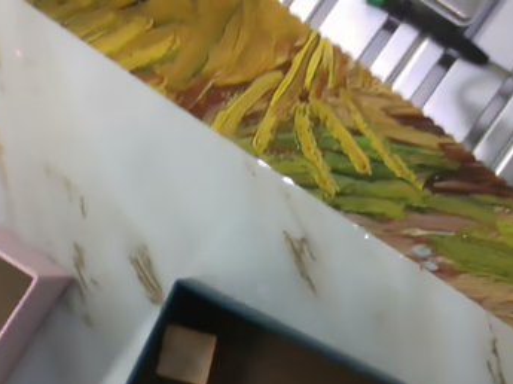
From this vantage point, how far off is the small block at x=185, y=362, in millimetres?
387 mm.
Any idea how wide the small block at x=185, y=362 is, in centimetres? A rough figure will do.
3 cm.
